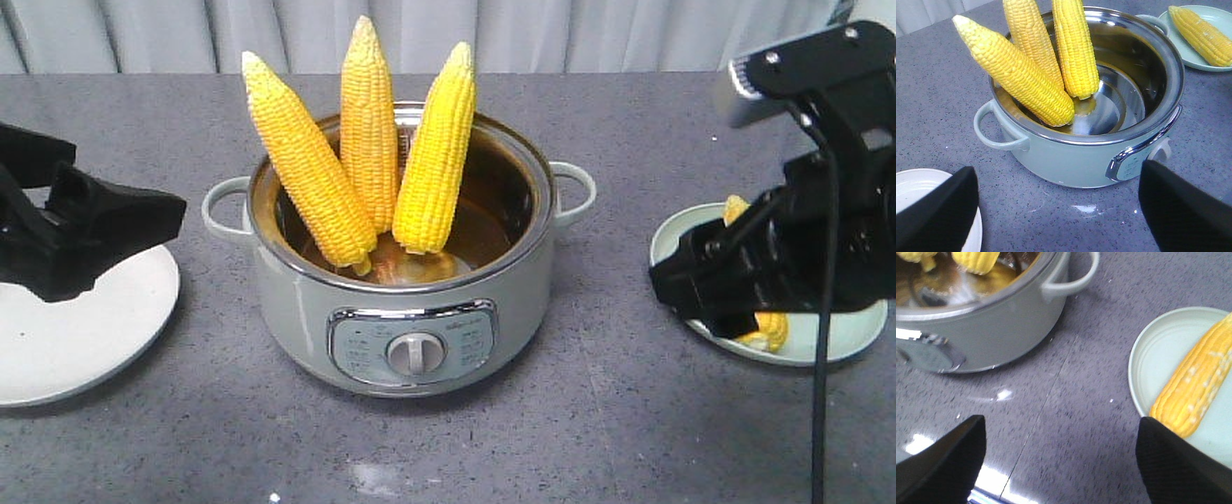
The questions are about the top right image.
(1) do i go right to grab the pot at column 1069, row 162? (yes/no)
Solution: yes
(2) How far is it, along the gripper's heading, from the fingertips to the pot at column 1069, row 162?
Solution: Around 14.5 centimeters forward.
